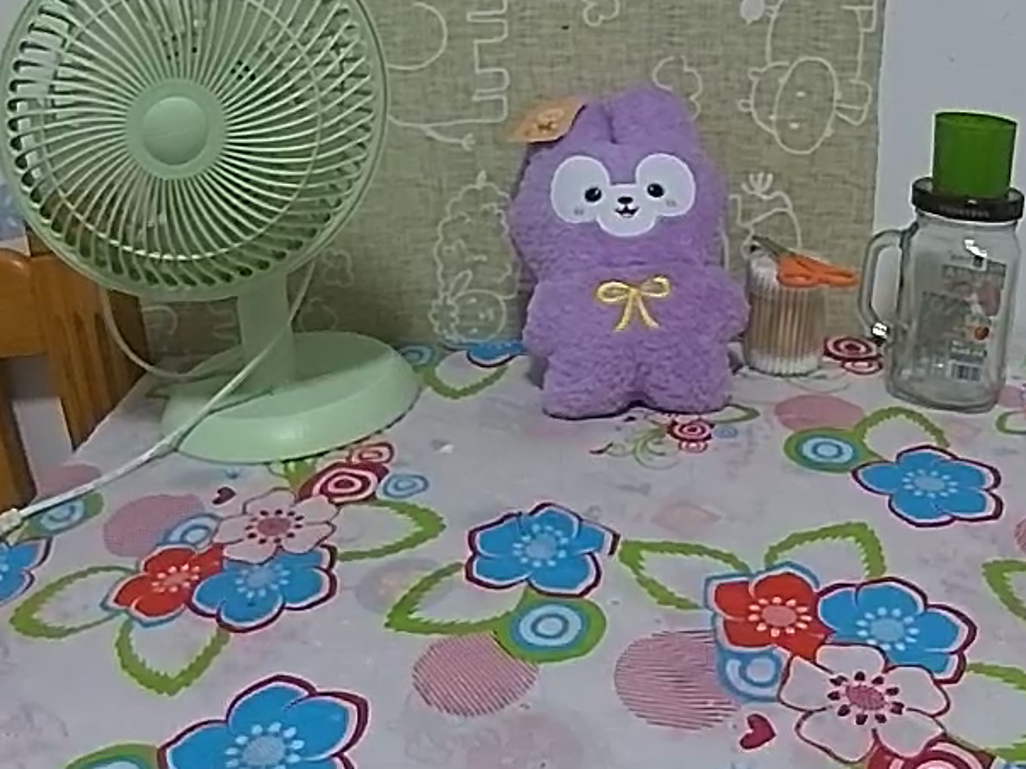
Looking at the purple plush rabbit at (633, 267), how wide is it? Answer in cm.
Approximately 13.1cm.
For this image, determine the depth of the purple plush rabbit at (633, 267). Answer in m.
Somewhere near 0.626m.
